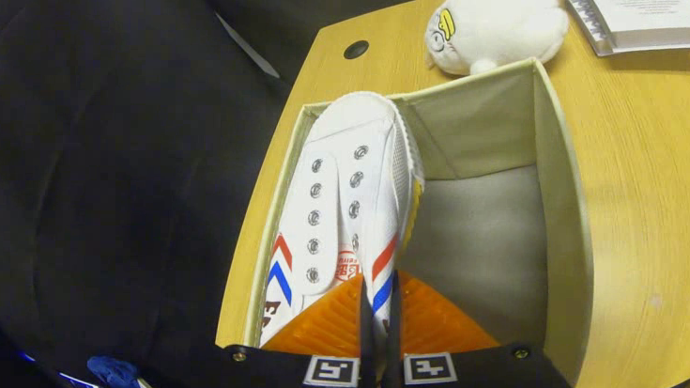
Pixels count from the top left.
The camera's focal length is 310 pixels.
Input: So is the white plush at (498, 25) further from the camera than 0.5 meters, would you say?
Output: Nope.
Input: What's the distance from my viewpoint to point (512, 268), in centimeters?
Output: 26.3 centimeters.
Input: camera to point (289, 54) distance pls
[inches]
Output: 35.2 inches.
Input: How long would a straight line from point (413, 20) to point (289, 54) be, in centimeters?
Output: 52.5 centimeters.
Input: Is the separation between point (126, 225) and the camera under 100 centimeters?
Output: Yep.
